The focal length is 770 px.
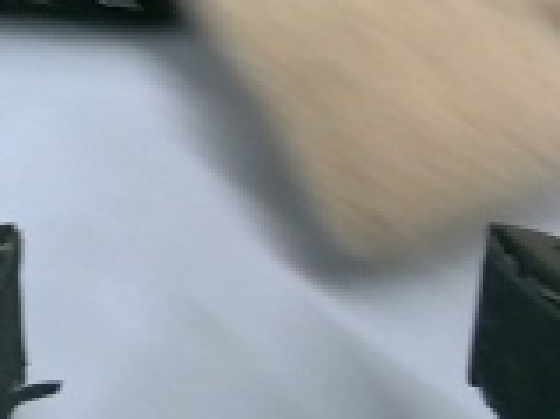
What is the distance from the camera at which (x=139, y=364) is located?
124 mm

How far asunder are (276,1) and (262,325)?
5.7 cm

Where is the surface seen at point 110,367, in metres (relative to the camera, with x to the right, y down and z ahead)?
(-0.028, 0.026, 0.124)

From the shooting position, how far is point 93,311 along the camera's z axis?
0.128 metres

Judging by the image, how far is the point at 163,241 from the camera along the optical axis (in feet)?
0.450

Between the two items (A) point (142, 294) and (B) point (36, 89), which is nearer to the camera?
(A) point (142, 294)

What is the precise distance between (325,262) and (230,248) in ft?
0.056

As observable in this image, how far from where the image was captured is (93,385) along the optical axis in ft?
0.399

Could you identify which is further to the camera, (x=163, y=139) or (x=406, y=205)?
(x=163, y=139)

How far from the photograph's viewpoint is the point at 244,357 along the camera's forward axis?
12.7cm

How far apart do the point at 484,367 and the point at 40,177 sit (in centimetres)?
8.7

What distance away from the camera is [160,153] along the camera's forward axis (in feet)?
0.484

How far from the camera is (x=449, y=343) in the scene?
13.3 cm

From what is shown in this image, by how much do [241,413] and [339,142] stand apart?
47 millimetres

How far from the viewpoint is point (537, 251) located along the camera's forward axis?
0.299 feet

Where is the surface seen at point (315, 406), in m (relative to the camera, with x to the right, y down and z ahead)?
(0.005, 0.032, 0.124)

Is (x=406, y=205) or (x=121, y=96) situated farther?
(x=121, y=96)

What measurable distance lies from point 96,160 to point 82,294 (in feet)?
0.093

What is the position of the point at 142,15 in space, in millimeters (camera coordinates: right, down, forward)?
(-30, -43, 167)

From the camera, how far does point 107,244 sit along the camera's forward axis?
0.136m
